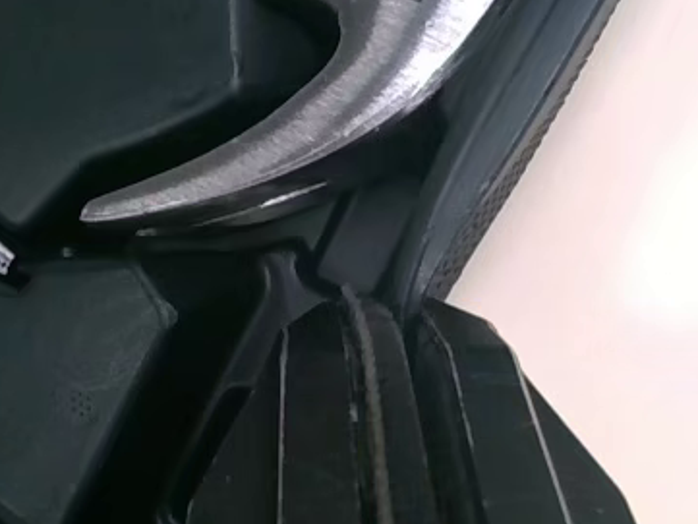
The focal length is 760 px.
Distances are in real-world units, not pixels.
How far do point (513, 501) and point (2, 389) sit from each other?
2.99 inches

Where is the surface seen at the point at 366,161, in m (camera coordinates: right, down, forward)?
(0.002, -0.013, 0.098)

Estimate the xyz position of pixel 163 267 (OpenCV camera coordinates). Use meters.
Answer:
(-0.026, 0.001, 0.104)

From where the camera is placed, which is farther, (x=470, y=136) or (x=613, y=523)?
(x=470, y=136)

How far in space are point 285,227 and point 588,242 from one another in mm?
51

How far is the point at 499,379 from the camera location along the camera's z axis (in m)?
0.072

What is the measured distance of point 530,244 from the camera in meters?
0.127

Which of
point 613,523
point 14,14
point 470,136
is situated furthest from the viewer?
point 14,14

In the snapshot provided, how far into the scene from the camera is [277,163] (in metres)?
0.095

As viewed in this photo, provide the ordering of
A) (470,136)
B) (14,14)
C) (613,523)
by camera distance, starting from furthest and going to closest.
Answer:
(14,14) > (470,136) > (613,523)

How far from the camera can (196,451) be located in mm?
104

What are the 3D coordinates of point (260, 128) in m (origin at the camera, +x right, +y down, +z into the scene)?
(-0.011, -0.017, 0.096)

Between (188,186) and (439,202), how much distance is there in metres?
0.033

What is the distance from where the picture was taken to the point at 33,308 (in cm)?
10.6

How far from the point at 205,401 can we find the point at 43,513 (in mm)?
25

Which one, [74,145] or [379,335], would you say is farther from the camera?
[74,145]

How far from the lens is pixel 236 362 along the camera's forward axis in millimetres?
109

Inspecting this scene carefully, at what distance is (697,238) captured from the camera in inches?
4.86

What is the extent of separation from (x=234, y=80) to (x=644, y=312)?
0.073 meters

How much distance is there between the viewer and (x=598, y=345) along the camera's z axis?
12.2 cm

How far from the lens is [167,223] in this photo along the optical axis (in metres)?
0.102

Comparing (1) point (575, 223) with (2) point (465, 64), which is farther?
(1) point (575, 223)

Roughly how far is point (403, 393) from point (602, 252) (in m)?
0.066
